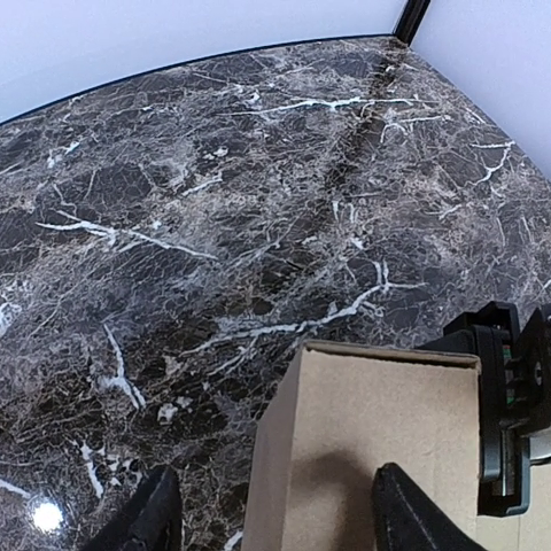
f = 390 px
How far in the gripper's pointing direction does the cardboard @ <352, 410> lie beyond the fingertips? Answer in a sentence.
In the pointing direction, the distance still to close between the jaws and the cardboard @ <352, 410> is 20 millimeters.

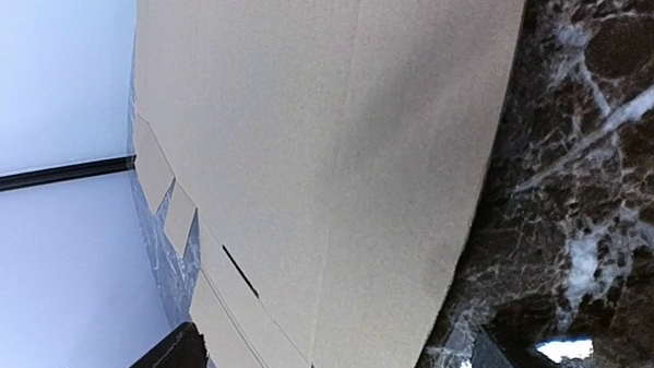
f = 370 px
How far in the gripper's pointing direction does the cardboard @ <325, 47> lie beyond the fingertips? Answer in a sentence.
In the pointing direction, the distance still to close between the jaws and the cardboard @ <325, 47> is 78 millimeters.

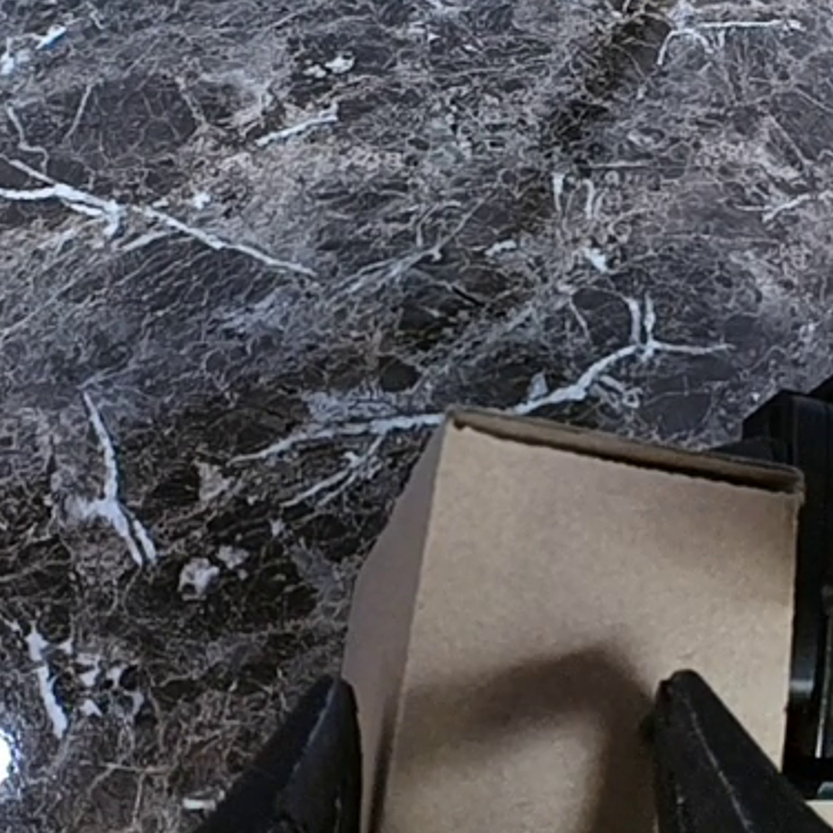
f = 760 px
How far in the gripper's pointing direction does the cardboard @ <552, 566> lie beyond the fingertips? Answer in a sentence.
In the pointing direction, the distance still to close between the jaws and the cardboard @ <552, 566> is 22 millimeters.

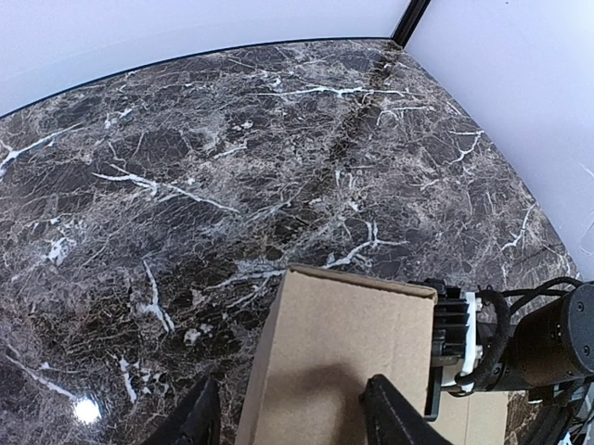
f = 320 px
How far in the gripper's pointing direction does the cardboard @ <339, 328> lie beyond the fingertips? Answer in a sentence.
In the pointing direction, the distance still to close between the jaws and the cardboard @ <339, 328> is 24 millimeters.

